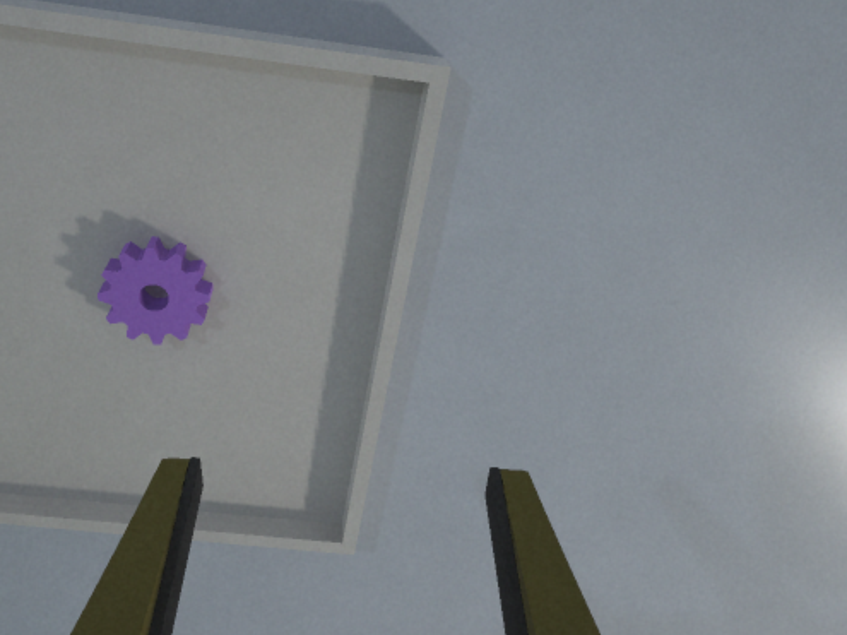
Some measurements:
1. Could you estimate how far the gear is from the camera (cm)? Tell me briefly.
The depth is 22.5 cm.
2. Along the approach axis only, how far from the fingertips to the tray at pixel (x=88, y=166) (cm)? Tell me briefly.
10.3 cm forward.
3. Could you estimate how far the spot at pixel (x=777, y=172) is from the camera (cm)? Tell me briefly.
I'd estimate 22.9 cm.
